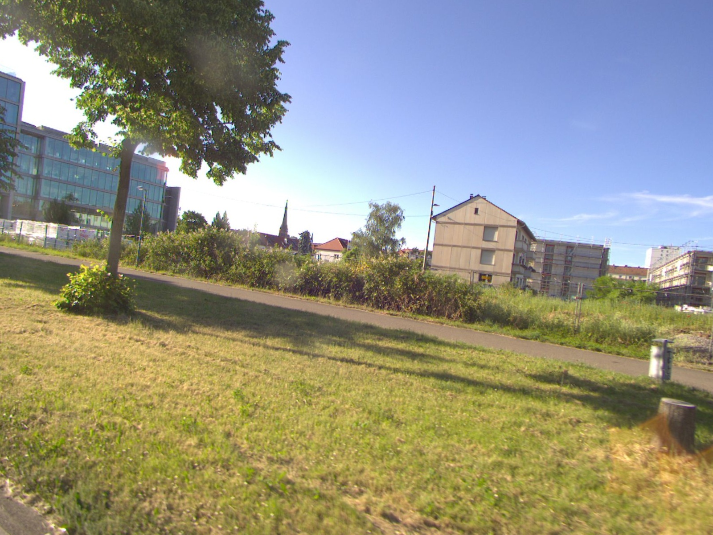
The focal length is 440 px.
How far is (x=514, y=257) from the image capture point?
187 feet

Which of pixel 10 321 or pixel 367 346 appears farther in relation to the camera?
pixel 367 346

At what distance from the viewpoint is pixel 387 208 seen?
63.1 m

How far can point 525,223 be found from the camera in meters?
53.1

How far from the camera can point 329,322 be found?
1187 centimetres

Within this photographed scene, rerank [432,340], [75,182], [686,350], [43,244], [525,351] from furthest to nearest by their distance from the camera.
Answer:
[75,182] > [43,244] > [686,350] > [525,351] > [432,340]

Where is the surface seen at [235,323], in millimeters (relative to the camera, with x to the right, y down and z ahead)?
(-2845, 1279, 10175)

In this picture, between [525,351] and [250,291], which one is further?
[250,291]

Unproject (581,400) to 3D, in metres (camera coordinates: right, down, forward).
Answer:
(3.34, 1.90, 6.63)

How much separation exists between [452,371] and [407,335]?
3192 mm

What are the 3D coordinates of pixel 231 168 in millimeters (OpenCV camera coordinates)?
(-2668, -2025, 9302)

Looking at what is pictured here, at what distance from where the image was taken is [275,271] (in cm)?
2014

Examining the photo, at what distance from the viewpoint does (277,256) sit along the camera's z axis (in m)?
20.9

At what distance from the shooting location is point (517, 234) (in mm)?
57182

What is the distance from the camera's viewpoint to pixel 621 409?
617cm

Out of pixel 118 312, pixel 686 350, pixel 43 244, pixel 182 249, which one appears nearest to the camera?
pixel 118 312

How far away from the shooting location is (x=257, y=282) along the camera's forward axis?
2079cm

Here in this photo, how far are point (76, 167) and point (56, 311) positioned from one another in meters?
83.7

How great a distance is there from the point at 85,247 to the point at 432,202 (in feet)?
84.8

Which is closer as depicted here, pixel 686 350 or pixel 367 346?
pixel 367 346

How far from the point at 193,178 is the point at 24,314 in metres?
4.55

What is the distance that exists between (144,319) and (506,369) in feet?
24.1

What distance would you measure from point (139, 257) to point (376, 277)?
49.2 ft
